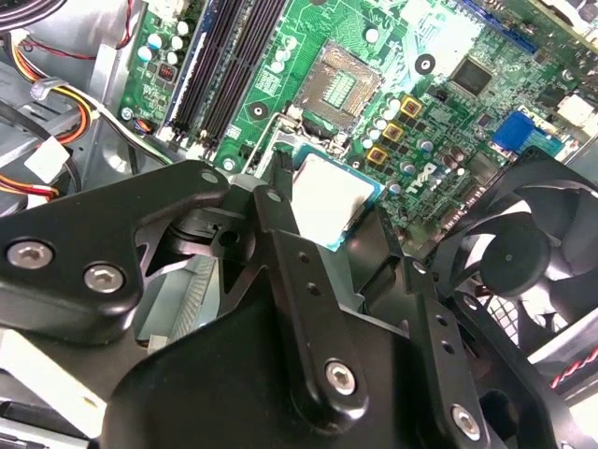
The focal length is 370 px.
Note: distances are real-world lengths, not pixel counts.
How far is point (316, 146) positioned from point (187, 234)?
15.4 centimetres

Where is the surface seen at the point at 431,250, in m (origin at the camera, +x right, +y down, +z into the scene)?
(0.083, 0.018, 0.230)

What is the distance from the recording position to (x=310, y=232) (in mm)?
160

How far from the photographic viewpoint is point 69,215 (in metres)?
0.07

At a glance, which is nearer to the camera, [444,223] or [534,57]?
[534,57]

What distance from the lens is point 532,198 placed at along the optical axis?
0.19 metres

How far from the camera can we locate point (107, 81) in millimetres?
233

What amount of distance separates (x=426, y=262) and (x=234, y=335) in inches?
7.31

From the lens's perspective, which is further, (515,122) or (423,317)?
(515,122)

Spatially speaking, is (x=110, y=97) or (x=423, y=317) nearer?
(x=423, y=317)

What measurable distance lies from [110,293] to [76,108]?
198 millimetres

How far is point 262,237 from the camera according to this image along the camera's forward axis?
0.10 metres

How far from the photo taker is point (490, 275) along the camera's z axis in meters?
0.18

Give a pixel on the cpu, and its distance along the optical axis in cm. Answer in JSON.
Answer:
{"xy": [330, 192], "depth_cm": 15.1}

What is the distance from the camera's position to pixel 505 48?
0.705 feet

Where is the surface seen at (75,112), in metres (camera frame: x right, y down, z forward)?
(-0.130, -0.063, 0.213)

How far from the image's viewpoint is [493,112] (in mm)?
235

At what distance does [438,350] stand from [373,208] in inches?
3.07

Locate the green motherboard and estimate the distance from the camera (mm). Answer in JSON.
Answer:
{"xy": [439, 122], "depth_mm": 239}

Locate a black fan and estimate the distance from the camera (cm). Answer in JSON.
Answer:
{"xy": [523, 253], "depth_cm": 17.0}
